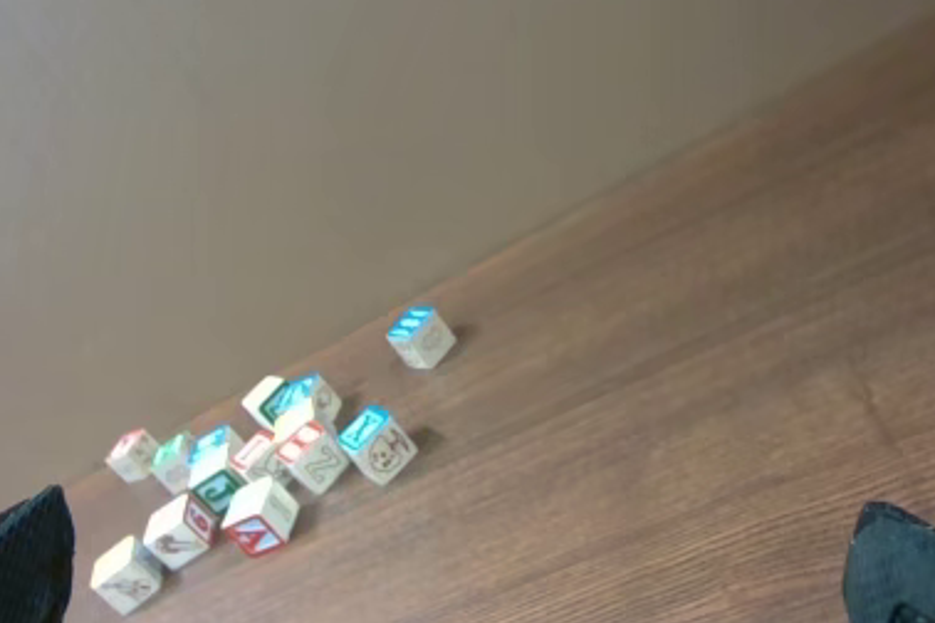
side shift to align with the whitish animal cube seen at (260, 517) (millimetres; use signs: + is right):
-117
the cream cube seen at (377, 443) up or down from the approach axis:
down
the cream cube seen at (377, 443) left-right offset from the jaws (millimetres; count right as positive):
-49
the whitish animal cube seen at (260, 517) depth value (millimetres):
465
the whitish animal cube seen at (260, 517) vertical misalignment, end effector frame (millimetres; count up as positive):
-265
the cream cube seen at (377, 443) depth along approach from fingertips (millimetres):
300
